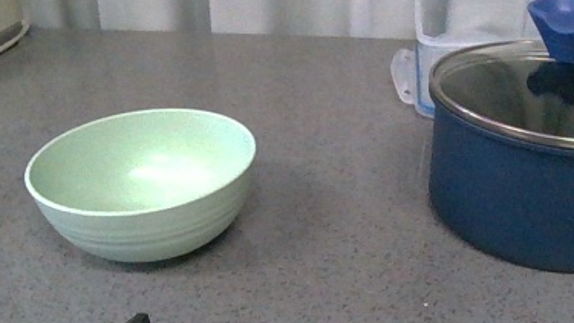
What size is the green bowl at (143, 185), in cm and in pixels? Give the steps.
True size ≈ 12.4 cm
Edge pixels: (26, 185), (248, 185)
Size in pixels = 248 − 26 = 222 px
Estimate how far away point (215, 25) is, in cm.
80.1
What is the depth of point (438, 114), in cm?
38.2
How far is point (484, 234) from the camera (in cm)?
37.5
